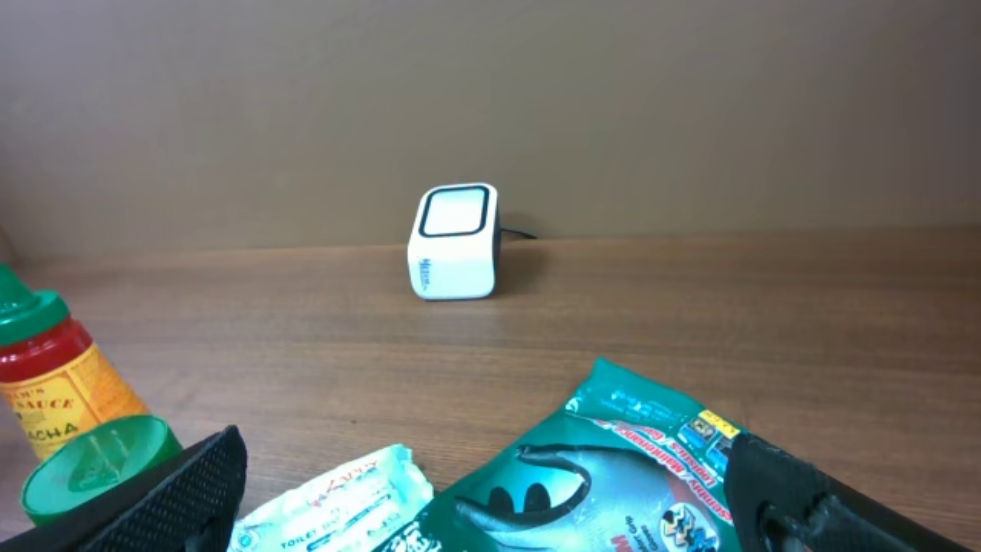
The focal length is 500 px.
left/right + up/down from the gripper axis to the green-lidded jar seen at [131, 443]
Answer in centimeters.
The in-plane displacement from the gripper axis to the green-lidded jar seen at [131, 443] amounts to 18.8 centimeters to the left and 11.8 centimeters down.
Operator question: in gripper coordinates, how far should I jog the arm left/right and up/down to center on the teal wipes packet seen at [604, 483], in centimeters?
Aligning the claw with the teal wipes packet seen at [604, 483] in the end effector's frame takes 6.3 centimeters to the right and 14.0 centimeters down.
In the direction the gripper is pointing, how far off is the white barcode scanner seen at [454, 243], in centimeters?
39.8 centimeters ahead.
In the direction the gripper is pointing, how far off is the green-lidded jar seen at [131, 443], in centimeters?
12.5 centimeters ahead.
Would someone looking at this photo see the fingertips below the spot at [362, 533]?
No.
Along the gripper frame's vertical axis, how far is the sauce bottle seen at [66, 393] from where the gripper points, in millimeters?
The up/down offset of the sauce bottle seen at [66, 393] from the tool axis, in the tool frame, is 106 millimeters down.
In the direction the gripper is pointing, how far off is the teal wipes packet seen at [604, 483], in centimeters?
12.3 centimeters ahead.
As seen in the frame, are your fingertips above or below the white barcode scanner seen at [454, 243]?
The fingertips appear below the white barcode scanner seen at [454, 243] in the frame.
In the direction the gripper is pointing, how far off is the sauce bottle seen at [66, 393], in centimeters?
15.2 centimeters ahead.
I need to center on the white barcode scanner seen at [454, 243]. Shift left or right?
Left for the white barcode scanner seen at [454, 243].
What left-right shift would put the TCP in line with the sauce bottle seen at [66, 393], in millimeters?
238 millimeters to the left, roughly.
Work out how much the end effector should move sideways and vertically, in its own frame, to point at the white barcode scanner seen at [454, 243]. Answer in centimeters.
Move the gripper 3.5 centimeters to the left and 10.9 centimeters down.
